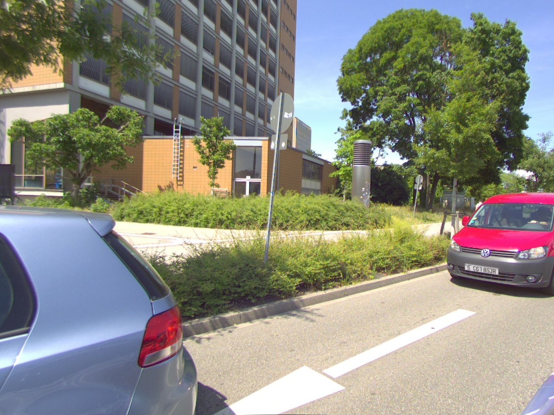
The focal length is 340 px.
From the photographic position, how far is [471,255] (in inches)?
240

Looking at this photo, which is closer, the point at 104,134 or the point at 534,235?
the point at 534,235

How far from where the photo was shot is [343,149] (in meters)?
21.4

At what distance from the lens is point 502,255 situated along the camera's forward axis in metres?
5.73

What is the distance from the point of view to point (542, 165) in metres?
18.2

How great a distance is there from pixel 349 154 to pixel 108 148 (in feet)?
47.2

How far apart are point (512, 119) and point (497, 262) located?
2746 cm

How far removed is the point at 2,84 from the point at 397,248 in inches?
273

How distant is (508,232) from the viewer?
607 cm

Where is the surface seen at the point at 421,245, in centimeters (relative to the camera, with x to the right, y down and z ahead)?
(332, 85, 783)

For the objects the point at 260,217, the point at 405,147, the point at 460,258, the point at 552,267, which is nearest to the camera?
the point at 552,267

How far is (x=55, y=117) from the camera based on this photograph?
19875 millimetres

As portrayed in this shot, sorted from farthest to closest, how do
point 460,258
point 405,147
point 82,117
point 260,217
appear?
1. point 405,147
2. point 82,117
3. point 260,217
4. point 460,258

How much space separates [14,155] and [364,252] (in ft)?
89.4

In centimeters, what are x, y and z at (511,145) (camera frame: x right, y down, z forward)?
(2073, -523, 2968)

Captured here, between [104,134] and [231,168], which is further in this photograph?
[231,168]

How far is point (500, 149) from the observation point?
30040 millimetres

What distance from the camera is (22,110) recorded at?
23.7m

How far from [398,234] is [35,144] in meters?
20.2

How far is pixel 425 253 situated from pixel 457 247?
1135mm

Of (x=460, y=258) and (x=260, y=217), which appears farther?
(x=260, y=217)

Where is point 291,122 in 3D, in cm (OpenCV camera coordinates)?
(22, -124, 515)

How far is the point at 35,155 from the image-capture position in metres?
19.4
